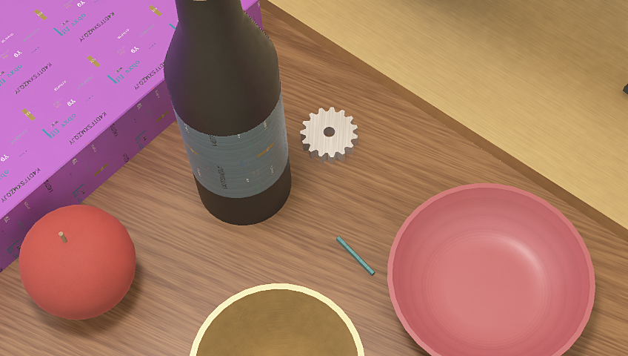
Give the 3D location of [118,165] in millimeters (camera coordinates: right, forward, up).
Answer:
(-126, 673, 8)

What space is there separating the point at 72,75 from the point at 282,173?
0.480 ft

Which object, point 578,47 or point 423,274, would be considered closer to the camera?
point 423,274

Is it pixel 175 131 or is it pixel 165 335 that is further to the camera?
pixel 175 131

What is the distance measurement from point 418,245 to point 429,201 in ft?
0.09

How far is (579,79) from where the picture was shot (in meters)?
0.68

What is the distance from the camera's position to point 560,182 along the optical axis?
648 millimetres

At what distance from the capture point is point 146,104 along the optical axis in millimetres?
651

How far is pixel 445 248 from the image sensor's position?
0.64 m

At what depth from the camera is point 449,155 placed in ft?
2.21

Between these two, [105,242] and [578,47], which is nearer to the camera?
[105,242]

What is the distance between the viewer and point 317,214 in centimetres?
65.9

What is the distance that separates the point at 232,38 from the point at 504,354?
0.25m

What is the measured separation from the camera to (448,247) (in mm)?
641

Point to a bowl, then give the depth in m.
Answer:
(490, 274), 0.633 m

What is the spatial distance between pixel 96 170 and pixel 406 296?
20.8cm

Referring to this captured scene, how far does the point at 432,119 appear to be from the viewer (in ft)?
2.25

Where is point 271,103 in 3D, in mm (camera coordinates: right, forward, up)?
(-22, 553, 39)
